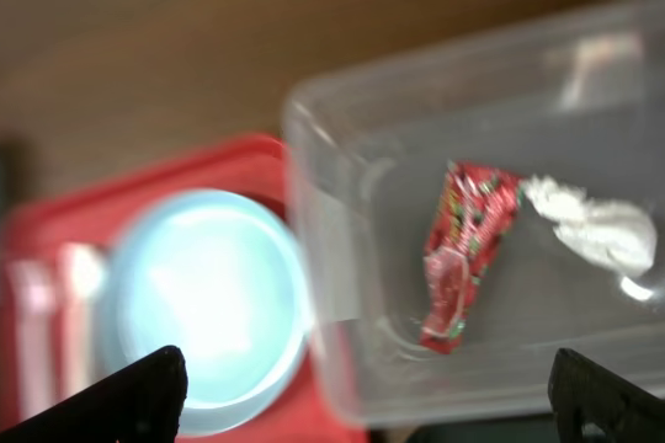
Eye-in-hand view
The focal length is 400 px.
Is the wrapper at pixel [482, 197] under 0.09 metres across? Reply YES or NO. YES
Where the blue plate at pixel [205, 294] is the reference, is the wrapper right or left of it in the photo? Right
Toward the wrapper in the image: is the blue plate at pixel [205, 294] moved up or down? Up
